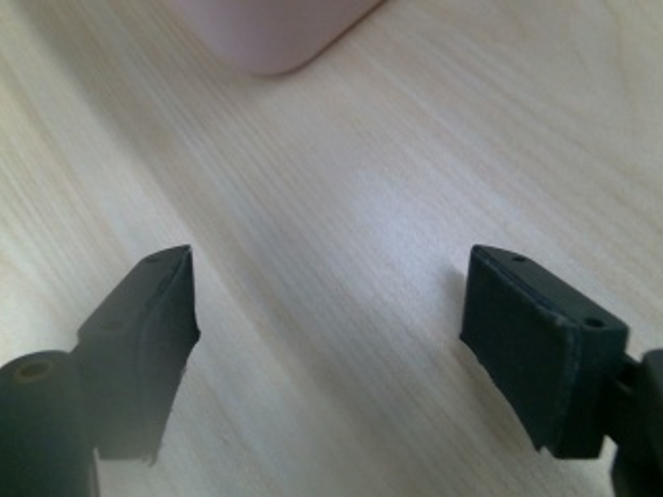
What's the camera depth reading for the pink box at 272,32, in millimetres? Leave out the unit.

138

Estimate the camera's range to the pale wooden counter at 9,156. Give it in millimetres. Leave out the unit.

139

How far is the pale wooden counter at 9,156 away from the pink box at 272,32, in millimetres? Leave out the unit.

95

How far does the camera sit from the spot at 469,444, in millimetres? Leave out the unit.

112

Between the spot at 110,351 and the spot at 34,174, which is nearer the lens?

spot at 110,351

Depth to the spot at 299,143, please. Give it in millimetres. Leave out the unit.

132

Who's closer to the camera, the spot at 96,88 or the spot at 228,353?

spot at 228,353

